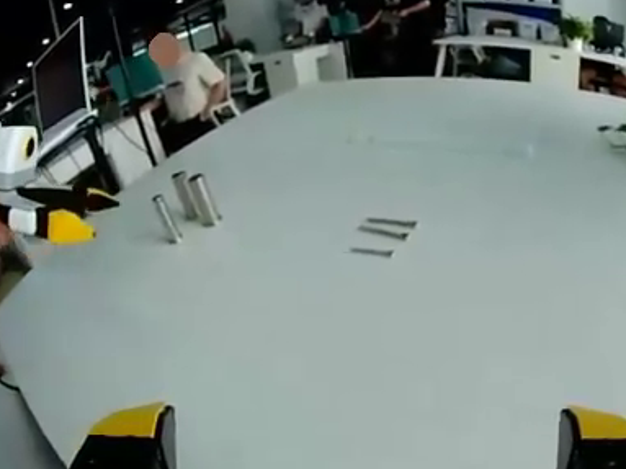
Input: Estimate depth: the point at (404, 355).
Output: It's 8.4 in away.
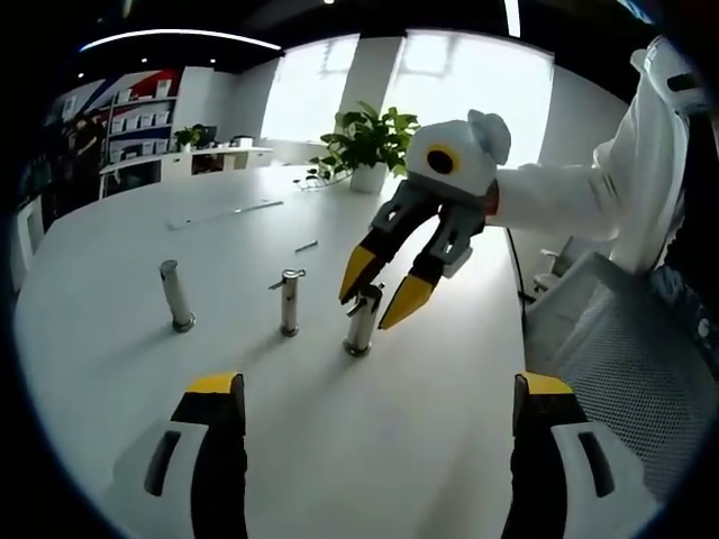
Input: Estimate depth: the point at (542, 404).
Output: It's 2.5 in away.
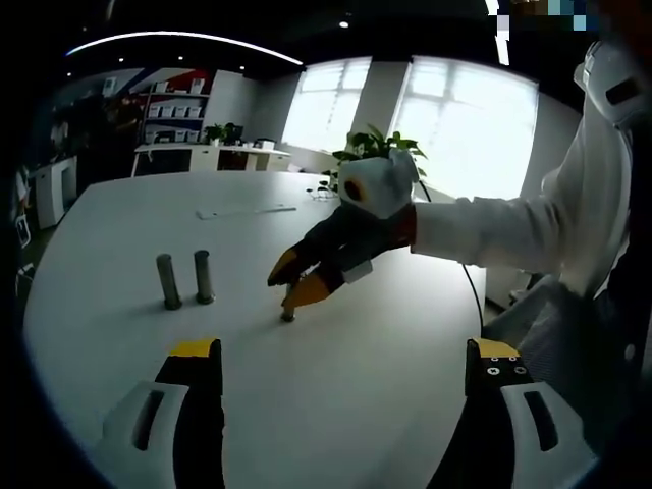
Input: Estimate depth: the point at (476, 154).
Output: It's 76.8 in away.
